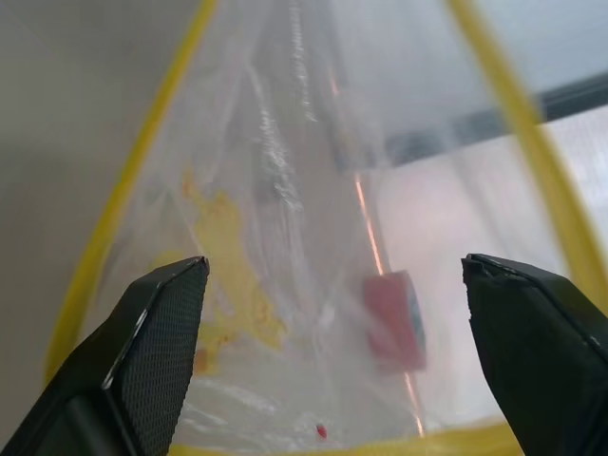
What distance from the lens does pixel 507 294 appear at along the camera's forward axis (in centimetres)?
8.0

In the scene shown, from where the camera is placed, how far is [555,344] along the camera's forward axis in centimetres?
6.5

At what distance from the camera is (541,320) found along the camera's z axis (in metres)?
0.069

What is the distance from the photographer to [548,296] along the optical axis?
0.070m

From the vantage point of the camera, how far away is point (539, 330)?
2.72 inches

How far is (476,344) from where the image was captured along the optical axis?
0.297 ft

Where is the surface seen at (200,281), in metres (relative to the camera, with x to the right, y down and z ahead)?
(-0.027, 0.015, 0.102)

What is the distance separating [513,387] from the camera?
0.076m

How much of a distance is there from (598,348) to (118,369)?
0.077 m

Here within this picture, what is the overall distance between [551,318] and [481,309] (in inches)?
0.92

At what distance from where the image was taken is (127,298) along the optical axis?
0.072 meters

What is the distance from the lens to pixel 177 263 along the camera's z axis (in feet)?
0.321

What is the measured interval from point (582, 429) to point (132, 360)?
0.244 feet

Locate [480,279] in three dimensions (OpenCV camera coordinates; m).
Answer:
(0.045, 0.013, 0.092)

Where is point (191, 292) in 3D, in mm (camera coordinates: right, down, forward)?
(-27, 16, 93)
